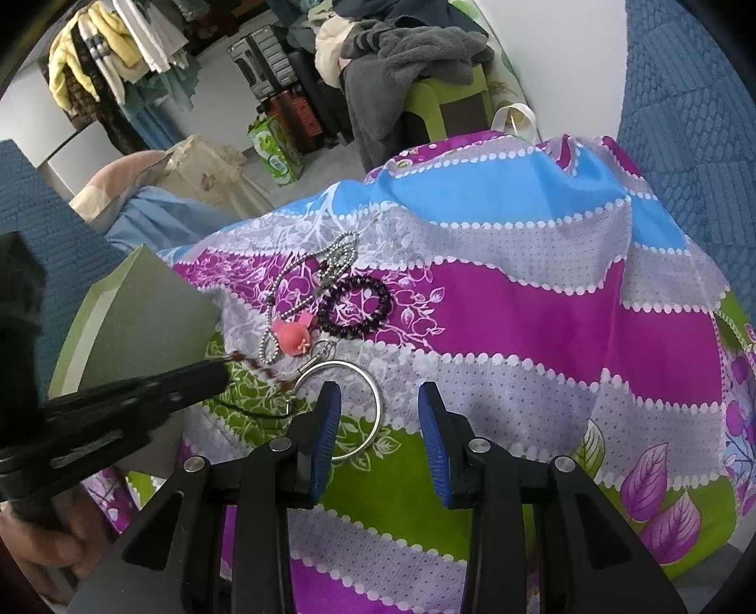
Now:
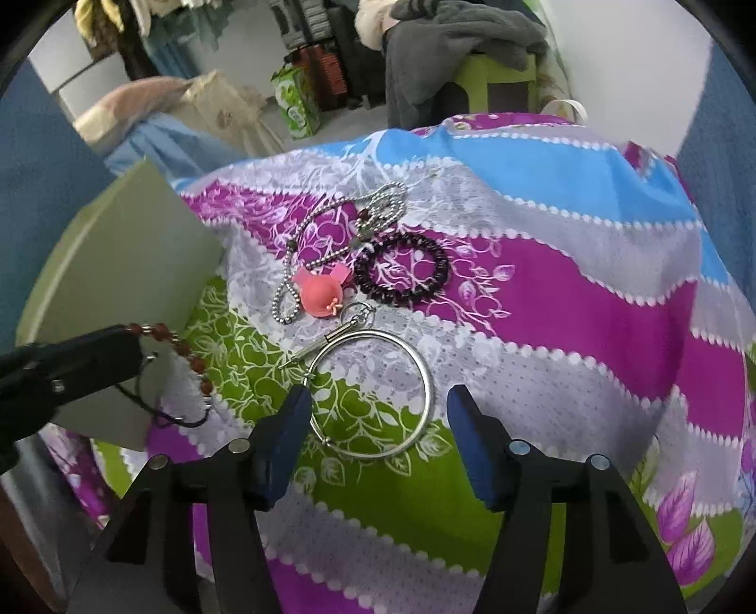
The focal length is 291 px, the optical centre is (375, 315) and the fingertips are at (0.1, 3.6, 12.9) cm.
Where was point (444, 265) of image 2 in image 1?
[386, 298]
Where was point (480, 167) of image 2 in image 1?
[416, 203]
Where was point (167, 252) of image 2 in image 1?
[173, 318]
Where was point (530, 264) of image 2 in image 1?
[457, 283]
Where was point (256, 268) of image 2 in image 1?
[245, 322]
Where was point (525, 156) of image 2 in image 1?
[456, 181]
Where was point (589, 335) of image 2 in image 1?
[516, 335]
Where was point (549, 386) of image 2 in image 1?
[478, 386]
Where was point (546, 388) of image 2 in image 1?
[476, 388]
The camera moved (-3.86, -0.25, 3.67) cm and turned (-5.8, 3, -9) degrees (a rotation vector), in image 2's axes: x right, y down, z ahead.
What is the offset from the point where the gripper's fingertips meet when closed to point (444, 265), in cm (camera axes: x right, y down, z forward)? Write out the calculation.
In image 1: (386, 298)
Lens distortion: small
Corrected for the turn = (386, 298) rotated by (5.8, -3, 9) degrees = (376, 269)
Shift in x = 376 − 444 = -68 px
Pixels from centre = 376 − 375 = 1 px
Depth = (focal length × move right − pixels from centre × move ahead) / shift = (291 × (-3.86) − 1 × 3.67) / (-68) = (-1123.26 − 3.67) / (-68) = -1126.93 / (-68) = 16.6 cm
Right of the camera = (x − centre x) × depth / focal length = (444 − 375) × 16.6 / 291 = 3.9 cm
Down from the camera = (y − centre y) × depth / focal length = (265 − 315) × 16.6 / 291 = -2.9 cm
From the fingertips = (right, down, depth) − fingertips = (3.9, -2.9, 16.6) − (0.1, 3.6, 12.9) = (3.8, -6.5, 3.7) cm
Between the fingers? no
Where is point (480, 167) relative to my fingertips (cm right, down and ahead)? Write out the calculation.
In image 1: (416, 203)
Lens distortion: too large to triangulate
Estimated depth ≈ 18.5 cm
Right of the camera ≈ 7.8 cm
Down from the camera ≈ -10.9 cm
From the fingertips = (right, down, depth) − fingertips = (7.8, -10.9, 18.5) − (0.1, 3.6, 12.9) = (7.7, -14.5, 5.6) cm
Between the fingers? no
